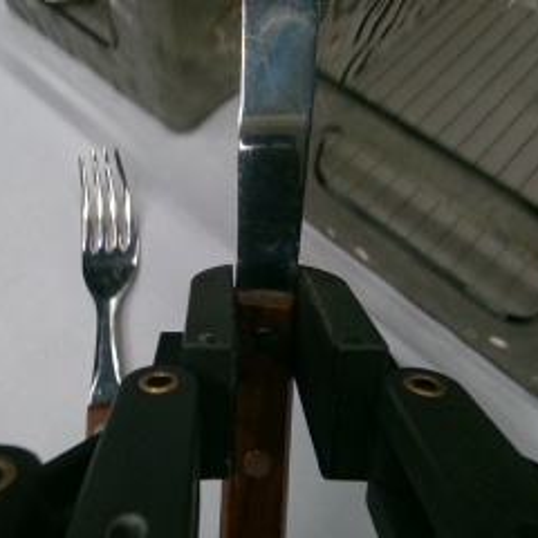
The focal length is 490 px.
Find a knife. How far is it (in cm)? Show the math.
Pixel: (270, 57)
Opposite edges: (236, 267), (297, 270)
Size in the image = sqrt((297 - 236)^2 + (270 - 267)^2) = 61 px
Real size: about 1.1 cm
Distance = focal length * real size / size in the image = 490 * 1.1 / 61 = 8.8 cm
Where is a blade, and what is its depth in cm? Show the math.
Pixel: (279, 151)
Opposite edges: (241, 144), (306, 146)
Size in the image = sqrt((306 - 241)^2 + (146 - 144)^2) = 65 px
Real size: about 1.1 cm
Distance = focal length * real size / size in the image = 490 * 1.1 / 65 = 8.3 cm
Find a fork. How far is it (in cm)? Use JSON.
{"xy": [110, 232], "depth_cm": 20.9}
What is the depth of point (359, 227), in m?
0.176
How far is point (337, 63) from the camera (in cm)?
21.4
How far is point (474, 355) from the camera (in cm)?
17.6
